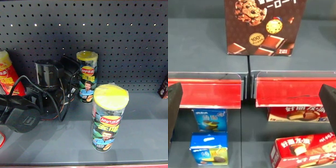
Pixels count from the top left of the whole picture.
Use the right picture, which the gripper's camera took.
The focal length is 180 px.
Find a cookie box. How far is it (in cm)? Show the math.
Pixel: (263, 23)
Edges: (226, 26), (299, 26)
Span in pixels = 299 − 226 = 73 px
True span ≈ 8.4 cm
Distance = focal length × true span ÷ span in pixels = 180 × 8.4 ÷ 73 = 20.7 cm
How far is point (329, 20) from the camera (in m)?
0.295
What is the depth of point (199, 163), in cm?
51.9
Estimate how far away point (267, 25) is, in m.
0.204
